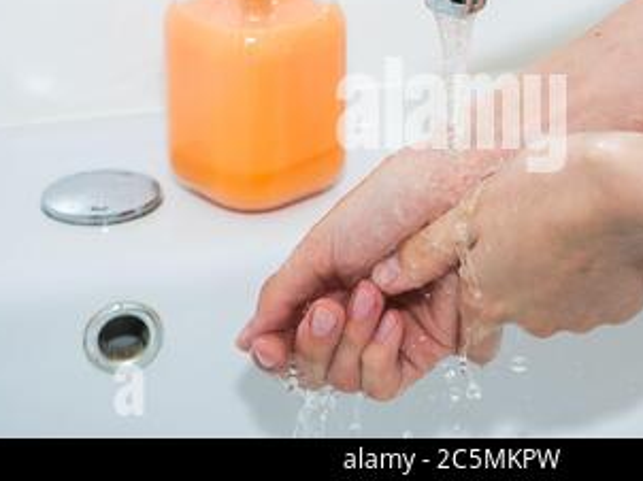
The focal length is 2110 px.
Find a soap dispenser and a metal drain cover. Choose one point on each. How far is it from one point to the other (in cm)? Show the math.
Soap dispenser: at (256, 50), depth ~ 90.0 cm
Metal drain cover: at (101, 196), depth ~ 94.3 cm
Difference across the image ~ 9.7 cm
Depth difference = 94.3 - 90.0 = 4.3 cm
Total distance = sqrt(difference across the image**2 + depth difference**2) = sqrt(9.7**2 + 4.3**2) = 10.6 cm
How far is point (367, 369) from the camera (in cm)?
90.4
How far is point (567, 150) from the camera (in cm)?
80.6
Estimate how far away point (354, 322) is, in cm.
90.2
